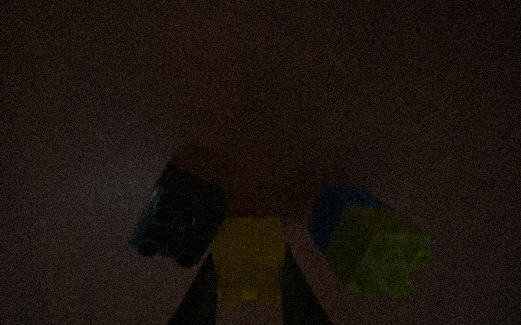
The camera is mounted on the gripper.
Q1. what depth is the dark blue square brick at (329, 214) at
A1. approximately 3.9 inches

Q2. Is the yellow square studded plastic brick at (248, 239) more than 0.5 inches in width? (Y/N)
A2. Y

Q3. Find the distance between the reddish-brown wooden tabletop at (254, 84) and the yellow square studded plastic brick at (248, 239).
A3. approximately 2.5 inches

